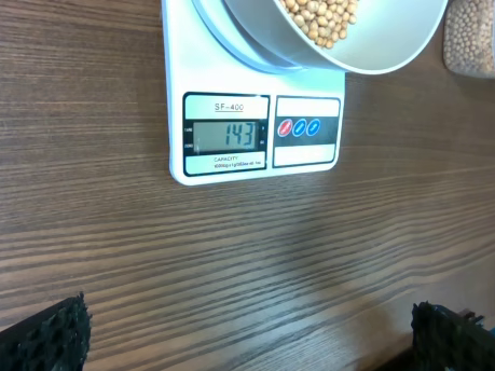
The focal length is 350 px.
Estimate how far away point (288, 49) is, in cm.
19.0
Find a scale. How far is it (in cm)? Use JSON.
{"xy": [255, 106], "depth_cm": 25.1}
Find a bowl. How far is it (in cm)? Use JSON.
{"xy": [392, 31], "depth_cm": 23.5}
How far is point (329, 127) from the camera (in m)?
0.296
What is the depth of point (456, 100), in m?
0.432
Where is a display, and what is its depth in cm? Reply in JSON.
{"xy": [219, 135], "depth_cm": 24.1}
